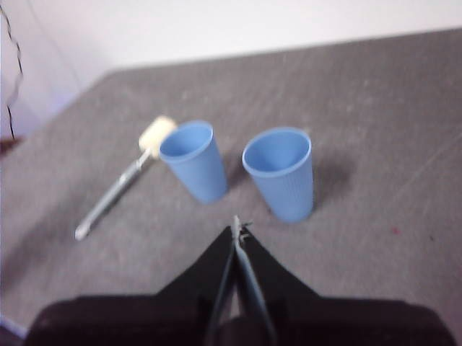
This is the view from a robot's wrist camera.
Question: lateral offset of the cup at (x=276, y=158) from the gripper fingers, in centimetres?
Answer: Should be 5.4 cm to the right.

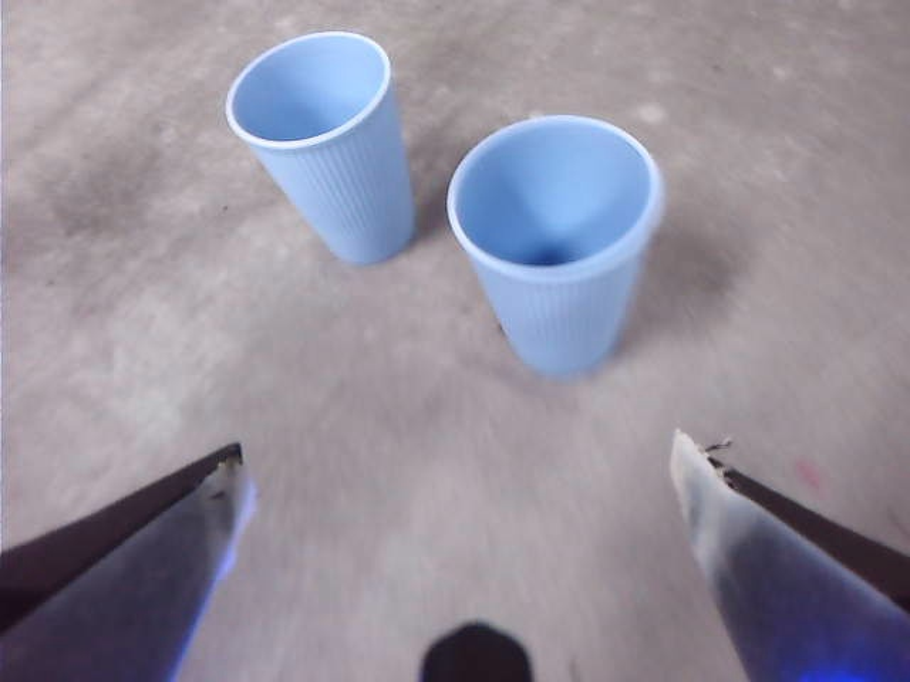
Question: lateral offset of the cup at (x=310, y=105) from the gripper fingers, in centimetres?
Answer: Should be 8.4 cm to the left.

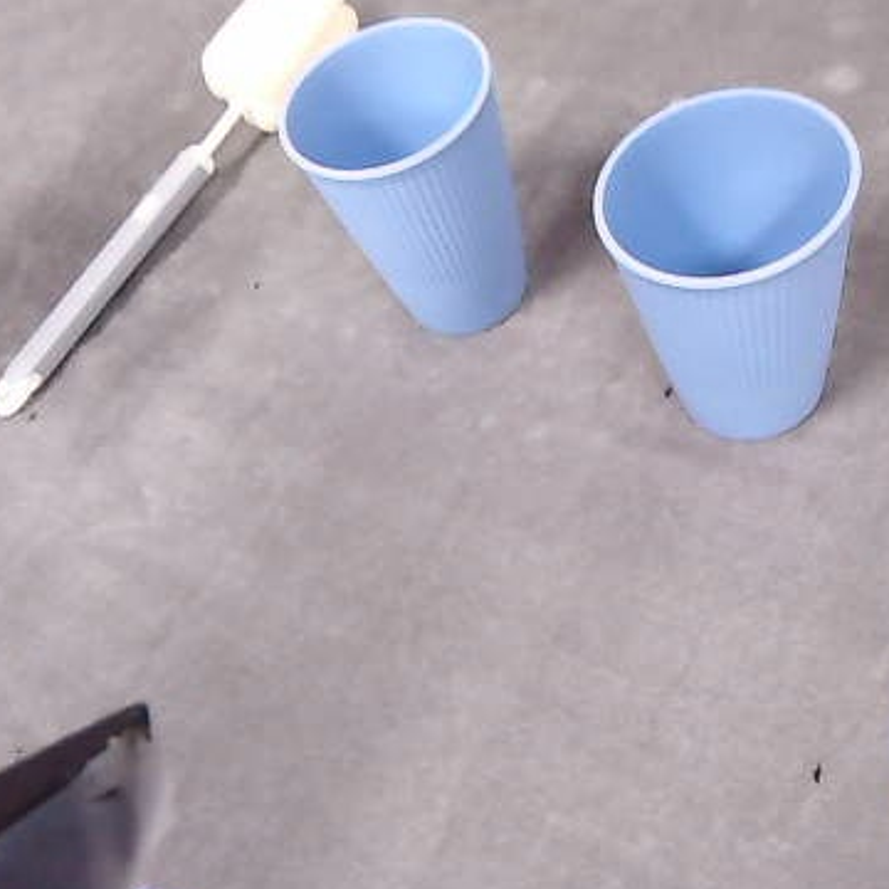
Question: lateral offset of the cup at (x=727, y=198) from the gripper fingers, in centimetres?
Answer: Should be 6.7 cm to the right.

